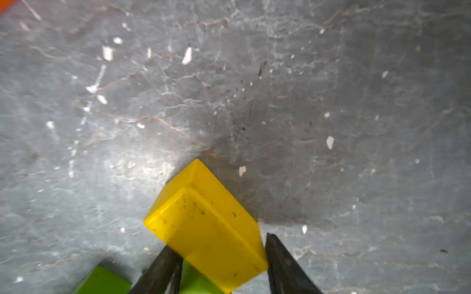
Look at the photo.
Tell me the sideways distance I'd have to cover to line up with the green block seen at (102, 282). left by 0.085m
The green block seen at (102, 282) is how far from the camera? 0.110m
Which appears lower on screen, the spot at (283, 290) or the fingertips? the spot at (283, 290)
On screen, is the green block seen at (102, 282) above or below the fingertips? below
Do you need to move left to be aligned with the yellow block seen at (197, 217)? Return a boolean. true
